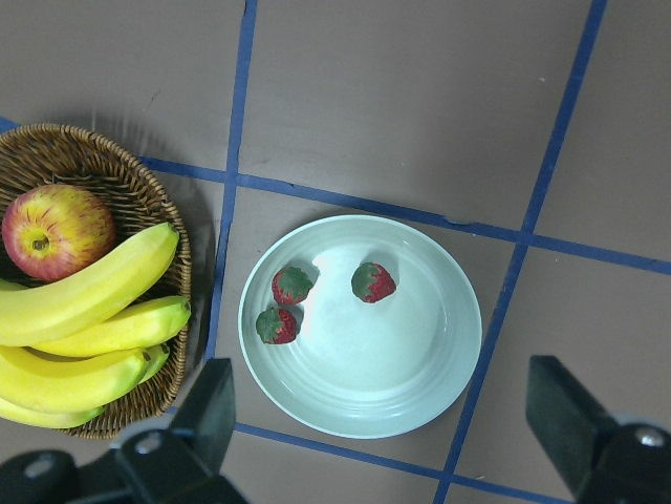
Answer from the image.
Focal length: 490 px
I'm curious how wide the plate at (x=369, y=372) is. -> About 0.195 m.
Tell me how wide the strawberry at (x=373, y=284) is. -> About 0.030 m.
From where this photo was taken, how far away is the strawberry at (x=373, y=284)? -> About 0.375 m.
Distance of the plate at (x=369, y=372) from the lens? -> About 0.426 m.
